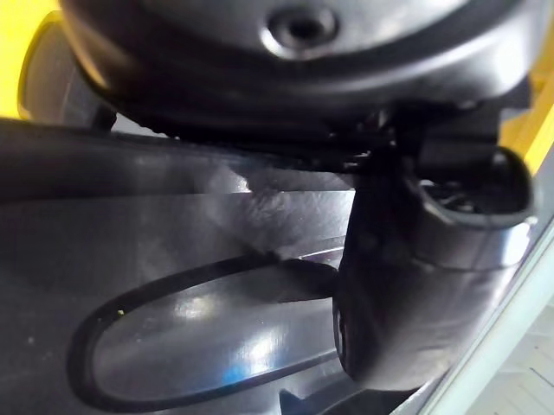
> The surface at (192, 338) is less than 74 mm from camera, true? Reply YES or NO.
NO.
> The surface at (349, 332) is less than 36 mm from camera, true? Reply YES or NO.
NO.
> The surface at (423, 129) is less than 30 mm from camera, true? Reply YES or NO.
NO.
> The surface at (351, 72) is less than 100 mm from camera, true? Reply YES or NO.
YES.
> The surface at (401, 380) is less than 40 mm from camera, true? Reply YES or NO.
NO.
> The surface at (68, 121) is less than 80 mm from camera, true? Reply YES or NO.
NO.
